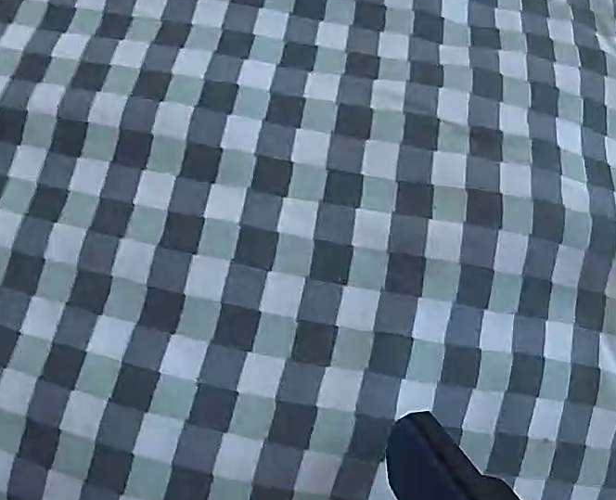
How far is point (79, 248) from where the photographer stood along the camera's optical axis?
14.9 centimetres

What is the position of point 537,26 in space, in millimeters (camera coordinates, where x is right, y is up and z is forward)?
(84, 75, 177)

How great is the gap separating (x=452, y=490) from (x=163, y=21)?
0.507 ft

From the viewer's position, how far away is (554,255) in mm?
156

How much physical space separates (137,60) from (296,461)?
12.6 cm

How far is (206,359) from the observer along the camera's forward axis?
0.15 meters

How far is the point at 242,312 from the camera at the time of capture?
15.0cm

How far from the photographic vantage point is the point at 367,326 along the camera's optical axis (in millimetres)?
152

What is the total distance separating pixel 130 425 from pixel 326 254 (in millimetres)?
69

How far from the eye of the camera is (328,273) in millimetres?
154

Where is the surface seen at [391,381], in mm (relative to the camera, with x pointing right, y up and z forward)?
(23, -34, 148)

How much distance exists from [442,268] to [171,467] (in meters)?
0.09

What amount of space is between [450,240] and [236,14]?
0.313 feet

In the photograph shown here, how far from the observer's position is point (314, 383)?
14.7 centimetres

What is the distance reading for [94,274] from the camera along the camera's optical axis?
0.15 meters

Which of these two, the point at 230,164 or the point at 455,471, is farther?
the point at 230,164

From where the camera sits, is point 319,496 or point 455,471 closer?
point 455,471

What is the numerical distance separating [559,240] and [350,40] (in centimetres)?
8.7

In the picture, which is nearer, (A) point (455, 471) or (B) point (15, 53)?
(A) point (455, 471)

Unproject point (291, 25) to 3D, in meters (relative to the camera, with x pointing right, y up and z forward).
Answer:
(-0.003, 0.070, 0.171)

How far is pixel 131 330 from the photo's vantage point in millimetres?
146
